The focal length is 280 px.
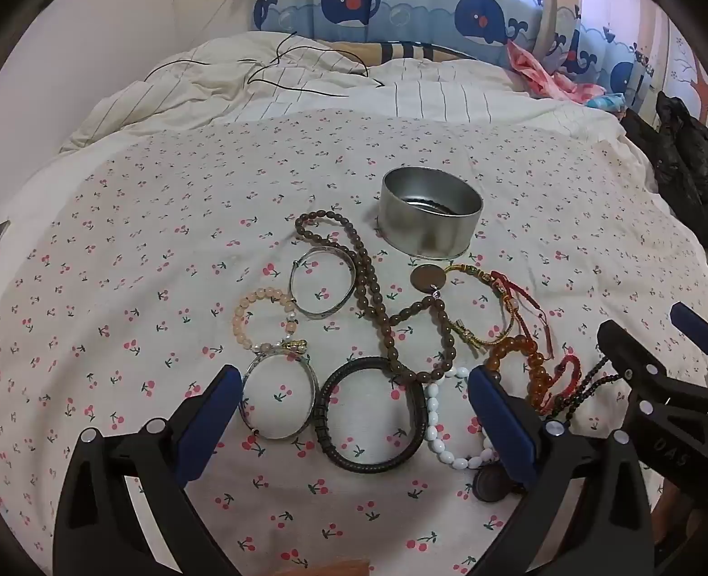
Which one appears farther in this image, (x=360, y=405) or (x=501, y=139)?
(x=501, y=139)

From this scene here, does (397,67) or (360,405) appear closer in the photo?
(360,405)

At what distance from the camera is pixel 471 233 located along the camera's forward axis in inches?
8.54

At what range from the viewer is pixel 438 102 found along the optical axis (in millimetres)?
438

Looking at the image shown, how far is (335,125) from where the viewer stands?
377 millimetres

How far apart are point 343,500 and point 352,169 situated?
0.304m

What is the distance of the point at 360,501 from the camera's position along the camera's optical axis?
0.116m

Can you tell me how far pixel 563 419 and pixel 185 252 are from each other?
1.073ft

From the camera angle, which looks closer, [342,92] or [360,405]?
[360,405]

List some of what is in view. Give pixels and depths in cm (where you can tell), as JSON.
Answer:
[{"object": "silver bangle", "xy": [279, 396]}, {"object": "black bangle", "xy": [371, 414]}, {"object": "long brown bead strand", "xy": [378, 307]}, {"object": "cherry-print bedsheet", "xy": [129, 249], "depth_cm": 21.2}, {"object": "open round tin", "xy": [431, 218], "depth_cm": 19.3}, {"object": "white bead bracelet", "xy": [439, 430]}]

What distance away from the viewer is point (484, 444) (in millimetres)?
135

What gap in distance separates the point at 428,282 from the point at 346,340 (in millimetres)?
74

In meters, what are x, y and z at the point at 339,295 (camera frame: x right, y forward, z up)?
(-0.010, 0.199, -0.005)

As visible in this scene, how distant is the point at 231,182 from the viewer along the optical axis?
0.935 feet

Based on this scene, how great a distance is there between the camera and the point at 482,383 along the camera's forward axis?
94 millimetres

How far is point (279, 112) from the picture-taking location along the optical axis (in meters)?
0.431

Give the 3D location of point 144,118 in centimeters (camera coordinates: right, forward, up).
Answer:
(-42.5, 36.7, 34.5)

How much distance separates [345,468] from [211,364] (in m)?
0.111
